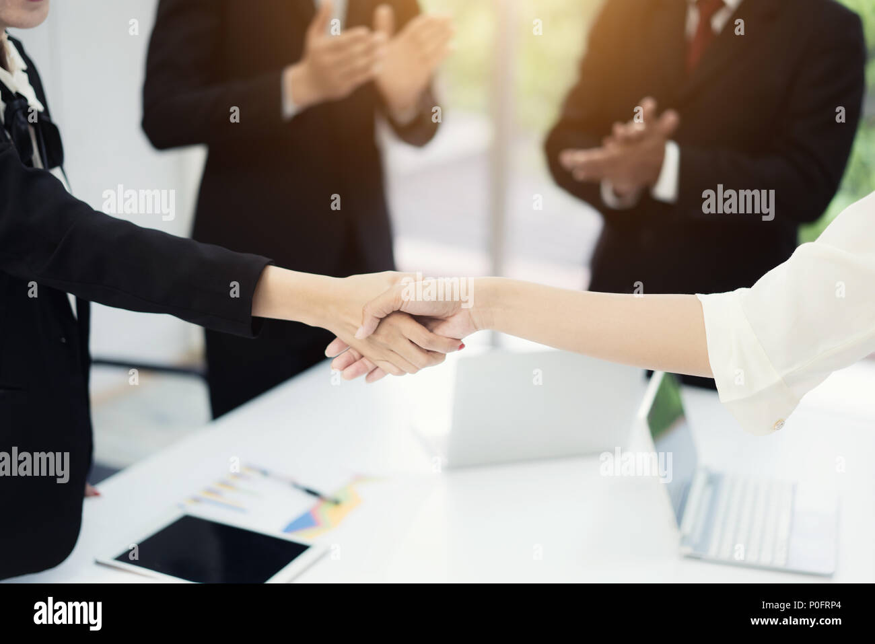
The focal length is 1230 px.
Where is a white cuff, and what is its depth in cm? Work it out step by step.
Pixel: (743, 367)
Opposite edges: (711, 296), (771, 432)
Apparent size = sqrt((771 - 711)^2 + (432 - 296)^2) = 149 px
True size: about 15.4 cm
Distance from the camera = focal length * true size / apparent size = 1230 * 15.4 / 149 = 127.1 cm
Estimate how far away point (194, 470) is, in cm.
151.1
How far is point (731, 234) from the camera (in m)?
2.04
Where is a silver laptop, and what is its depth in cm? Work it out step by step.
Pixel: (527, 406)
Opposite edges: (413, 416), (641, 397)
Apparent size = sqrt((641 - 413)^2 + (416 - 397)^2) = 229 px
True size: about 28.5 cm
Distance from the camera = focal length * true size / apparent size = 1230 * 28.5 / 229 = 153.1 cm
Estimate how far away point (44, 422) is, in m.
1.31
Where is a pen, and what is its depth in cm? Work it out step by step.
Pixel: (298, 486)
Opposite edges: (248, 466), (340, 503)
Apparent size = sqrt((340 - 248)^2 + (503 - 466)^2) = 99 px
True size: about 11.8 cm
Distance from the camera = focal length * true size / apparent size = 1230 * 11.8 / 99 = 146.6 cm
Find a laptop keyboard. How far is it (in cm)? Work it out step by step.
Pixel: (749, 521)
Opposite edges: (735, 561), (763, 480)
Apparent size = sqrt((763 - 735)^2 + (561 - 480)^2) = 86 px
True size: about 9.8 cm
Distance from the camera = focal length * true size / apparent size = 1230 * 9.8 / 86 = 140.2 cm
